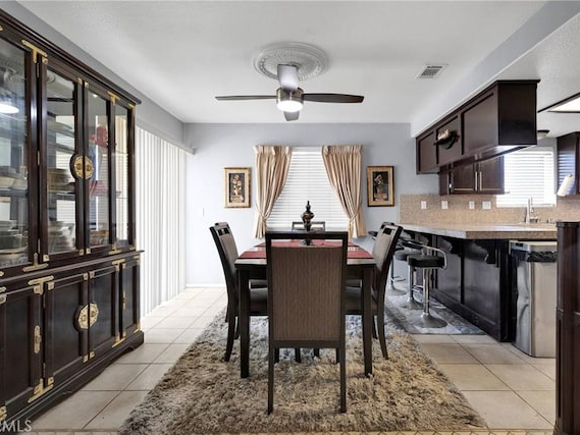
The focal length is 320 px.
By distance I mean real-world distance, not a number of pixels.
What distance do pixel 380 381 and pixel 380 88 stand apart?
278cm

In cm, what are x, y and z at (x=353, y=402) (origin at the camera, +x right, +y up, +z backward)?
(36, -105, -181)

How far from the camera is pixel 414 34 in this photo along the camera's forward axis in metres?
2.31

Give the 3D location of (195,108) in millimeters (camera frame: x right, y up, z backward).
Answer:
(-1203, 1389, -4129)

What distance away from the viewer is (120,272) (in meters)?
2.48

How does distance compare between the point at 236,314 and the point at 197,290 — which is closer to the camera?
the point at 236,314

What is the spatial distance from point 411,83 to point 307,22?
1529 millimetres

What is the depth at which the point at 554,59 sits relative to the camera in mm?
2239

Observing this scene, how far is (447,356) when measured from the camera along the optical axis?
2.43 m

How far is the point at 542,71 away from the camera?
245cm

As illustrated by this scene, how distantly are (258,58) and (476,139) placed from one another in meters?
2.14

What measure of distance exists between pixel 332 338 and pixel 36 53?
2.21 meters

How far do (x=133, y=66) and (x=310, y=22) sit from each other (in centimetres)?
173

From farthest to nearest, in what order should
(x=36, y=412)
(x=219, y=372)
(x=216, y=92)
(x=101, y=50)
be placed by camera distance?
(x=216, y=92) → (x=101, y=50) → (x=219, y=372) → (x=36, y=412)

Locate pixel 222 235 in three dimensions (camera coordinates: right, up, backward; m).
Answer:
(-0.53, -0.14, -2.54)

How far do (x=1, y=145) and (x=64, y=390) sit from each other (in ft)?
4.57

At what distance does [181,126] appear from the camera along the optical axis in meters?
4.75

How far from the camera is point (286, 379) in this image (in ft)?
6.82

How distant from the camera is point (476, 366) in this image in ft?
7.40

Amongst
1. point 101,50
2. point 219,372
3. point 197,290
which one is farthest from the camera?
point 197,290

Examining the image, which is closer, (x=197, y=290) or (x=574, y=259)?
(x=574, y=259)

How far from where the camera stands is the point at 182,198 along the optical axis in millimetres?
4754

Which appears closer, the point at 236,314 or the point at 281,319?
the point at 281,319
